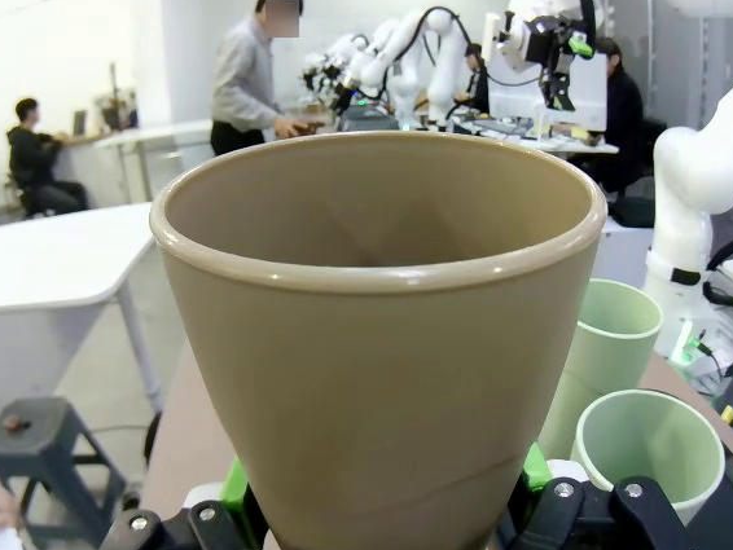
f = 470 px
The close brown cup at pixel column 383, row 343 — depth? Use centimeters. 5.5 cm
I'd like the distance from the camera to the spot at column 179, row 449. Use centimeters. 41.3 cm
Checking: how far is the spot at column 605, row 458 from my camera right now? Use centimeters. 24.7 cm
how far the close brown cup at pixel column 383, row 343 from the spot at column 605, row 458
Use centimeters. 26.1 cm
